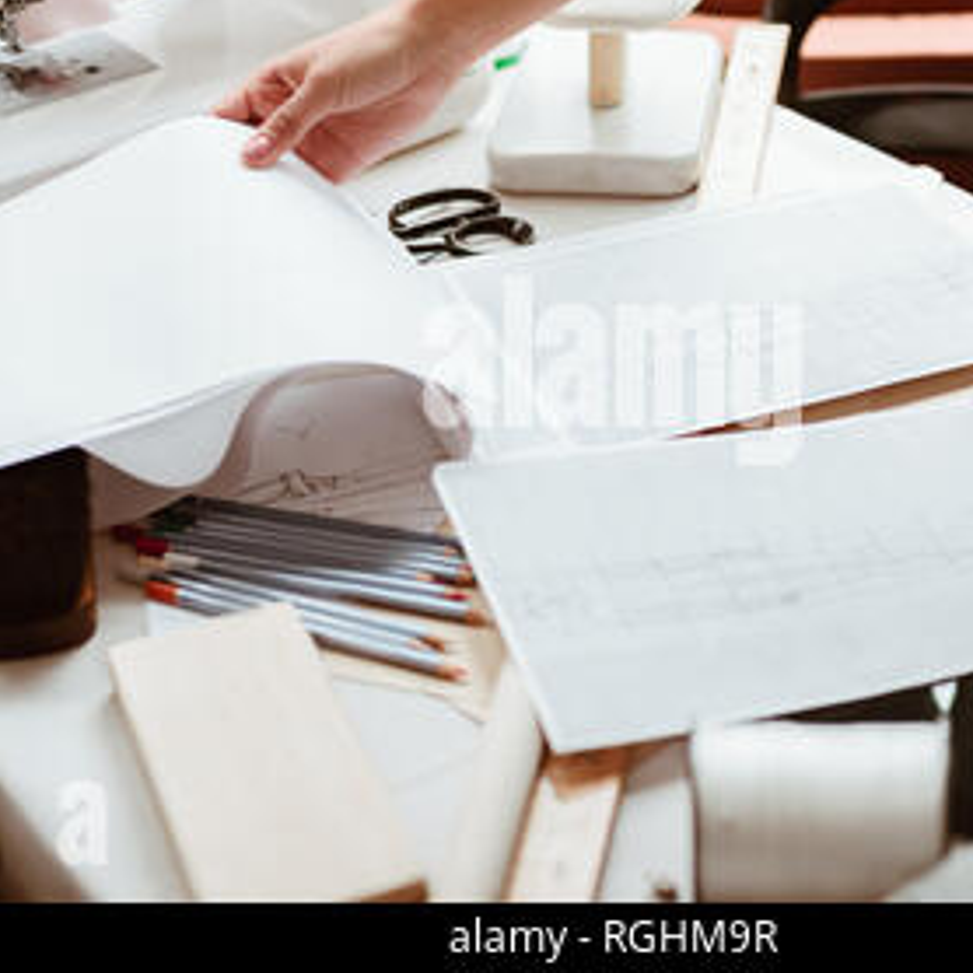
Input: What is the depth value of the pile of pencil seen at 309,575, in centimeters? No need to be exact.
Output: 115 cm
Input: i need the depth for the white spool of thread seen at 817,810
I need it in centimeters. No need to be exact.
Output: 99 cm
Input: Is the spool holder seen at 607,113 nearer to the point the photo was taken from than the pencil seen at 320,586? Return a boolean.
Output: false
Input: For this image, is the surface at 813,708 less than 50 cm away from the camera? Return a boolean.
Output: false
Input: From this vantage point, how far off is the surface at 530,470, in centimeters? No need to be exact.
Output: 120 cm
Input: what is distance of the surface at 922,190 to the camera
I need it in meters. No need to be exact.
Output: 1.50 m
